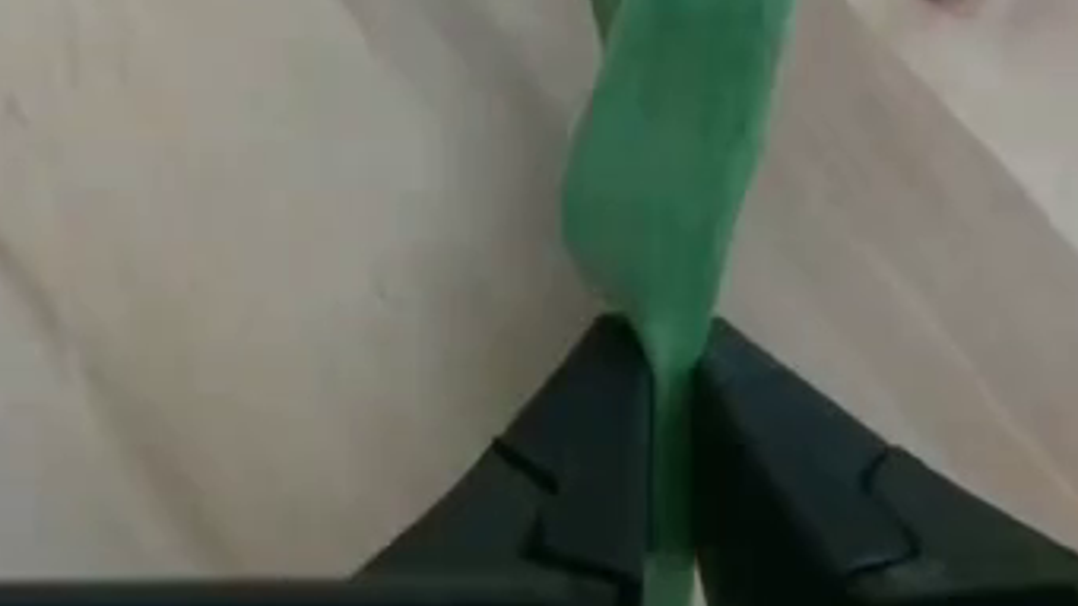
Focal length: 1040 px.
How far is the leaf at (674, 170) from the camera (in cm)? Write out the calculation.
Physical size ≈ 1.8 cm
Endpoints: (571, 150), (745, 185)
Size in pixels = √((745 − 571)² + (185 − 150)²) = 177 px
Distance from the camera = focal length × physical size ÷ size in pixels = 1040 × 1.8 ÷ 177 = 10.6 cm
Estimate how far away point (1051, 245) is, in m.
0.117
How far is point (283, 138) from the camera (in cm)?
11.7
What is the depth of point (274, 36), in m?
0.118
